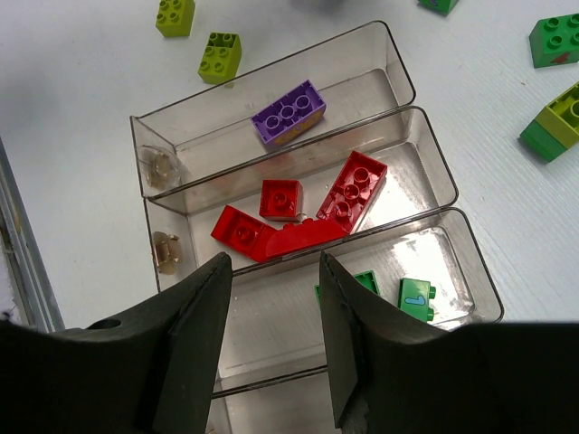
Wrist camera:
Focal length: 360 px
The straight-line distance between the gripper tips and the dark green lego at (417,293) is 0.146 meters.
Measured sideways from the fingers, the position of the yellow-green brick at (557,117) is 0.187 meters to the right.
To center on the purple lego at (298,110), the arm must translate right.
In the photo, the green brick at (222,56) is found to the left of the gripper.
